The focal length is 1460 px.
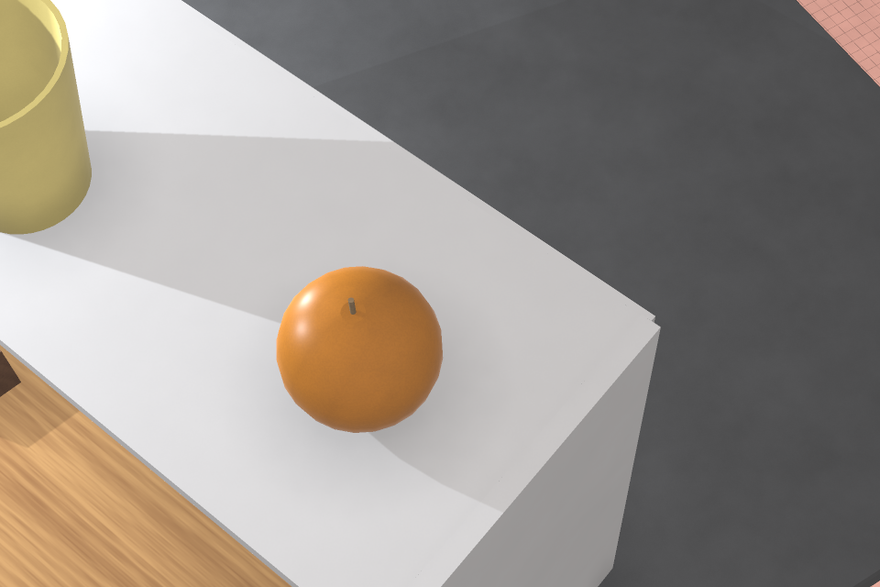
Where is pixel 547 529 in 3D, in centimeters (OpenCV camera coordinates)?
(5.4, 11.9, 73.6)

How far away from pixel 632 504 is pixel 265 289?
39.4cm

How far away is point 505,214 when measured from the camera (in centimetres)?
111.8

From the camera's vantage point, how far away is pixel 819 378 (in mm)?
1040

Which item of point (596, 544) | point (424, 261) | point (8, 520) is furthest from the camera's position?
point (596, 544)

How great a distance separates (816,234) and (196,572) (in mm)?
549

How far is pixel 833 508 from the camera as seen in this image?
992 millimetres

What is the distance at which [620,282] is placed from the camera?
1.085 meters

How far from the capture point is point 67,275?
0.709 meters

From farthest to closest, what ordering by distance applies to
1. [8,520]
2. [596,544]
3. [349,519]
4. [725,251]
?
[725,251]
[596,544]
[8,520]
[349,519]

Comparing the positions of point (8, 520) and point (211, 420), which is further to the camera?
point (8, 520)

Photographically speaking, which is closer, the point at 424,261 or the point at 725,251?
the point at 424,261

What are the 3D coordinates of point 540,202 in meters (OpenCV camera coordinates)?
(0.077, -0.070, 1.122)

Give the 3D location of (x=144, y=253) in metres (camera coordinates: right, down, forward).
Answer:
(-0.144, -0.019, 0.714)

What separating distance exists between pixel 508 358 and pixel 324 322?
0.103 meters

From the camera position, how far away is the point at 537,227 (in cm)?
111.1

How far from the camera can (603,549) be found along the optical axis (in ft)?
2.973

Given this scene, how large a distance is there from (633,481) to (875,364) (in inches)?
7.78

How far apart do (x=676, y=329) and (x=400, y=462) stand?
1.489ft

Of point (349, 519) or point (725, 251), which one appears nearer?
point (349, 519)

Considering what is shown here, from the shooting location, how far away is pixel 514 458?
65.3 centimetres

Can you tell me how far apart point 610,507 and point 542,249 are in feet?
0.668

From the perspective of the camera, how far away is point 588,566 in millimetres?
894
